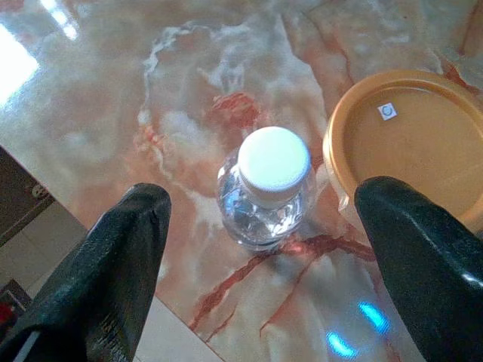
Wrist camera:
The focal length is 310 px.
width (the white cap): 0.03 m
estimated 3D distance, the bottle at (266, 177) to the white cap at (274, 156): 0.01 m
